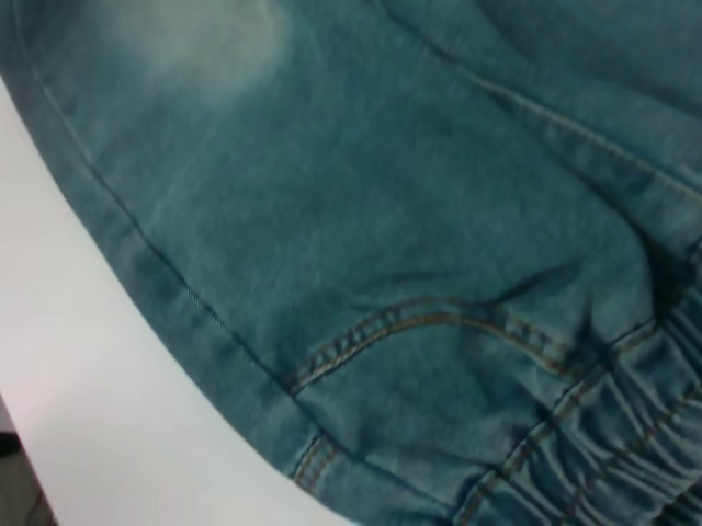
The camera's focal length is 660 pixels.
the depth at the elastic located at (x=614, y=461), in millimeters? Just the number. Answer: 219
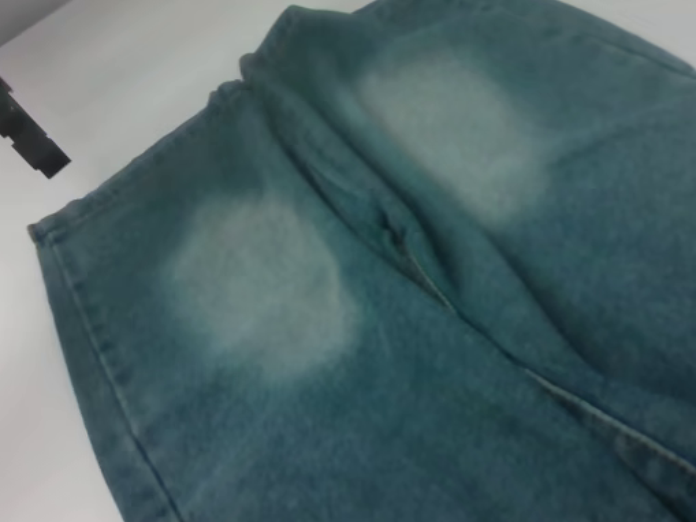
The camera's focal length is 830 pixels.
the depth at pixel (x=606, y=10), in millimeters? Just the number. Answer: 497
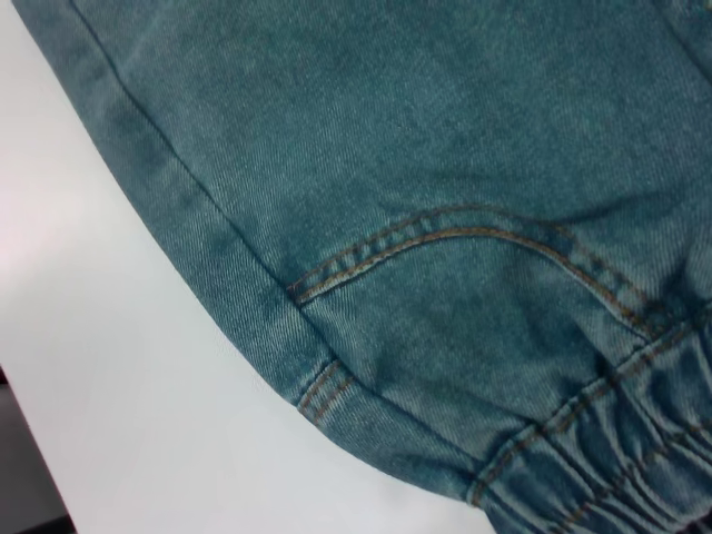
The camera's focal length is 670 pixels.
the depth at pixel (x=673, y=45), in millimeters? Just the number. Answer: 195
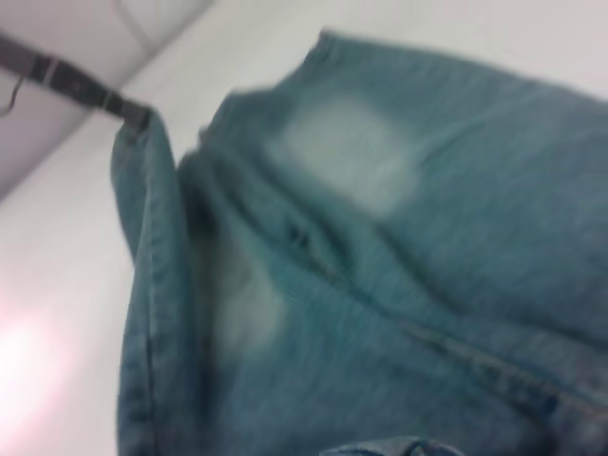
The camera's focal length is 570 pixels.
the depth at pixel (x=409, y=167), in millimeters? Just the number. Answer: 408
